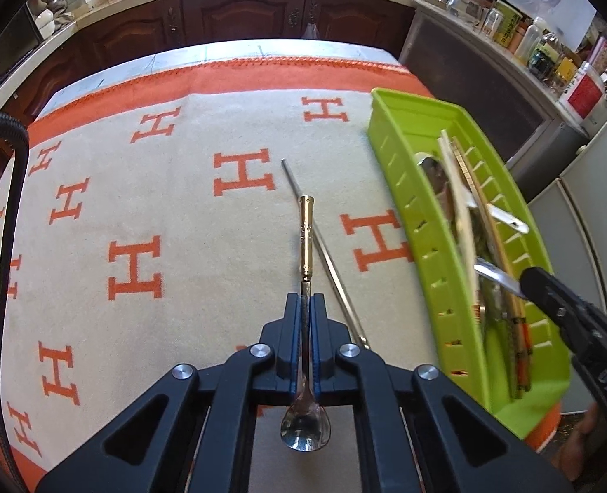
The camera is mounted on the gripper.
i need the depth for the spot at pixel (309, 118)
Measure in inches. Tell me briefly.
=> It's 8.8 inches away.
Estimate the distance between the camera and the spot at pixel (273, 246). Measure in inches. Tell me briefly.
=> Somewhere near 6.5 inches.
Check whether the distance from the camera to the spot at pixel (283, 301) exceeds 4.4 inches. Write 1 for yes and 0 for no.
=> 1
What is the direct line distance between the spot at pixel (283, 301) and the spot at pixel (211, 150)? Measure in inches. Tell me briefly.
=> About 5.4 inches, straight-line.
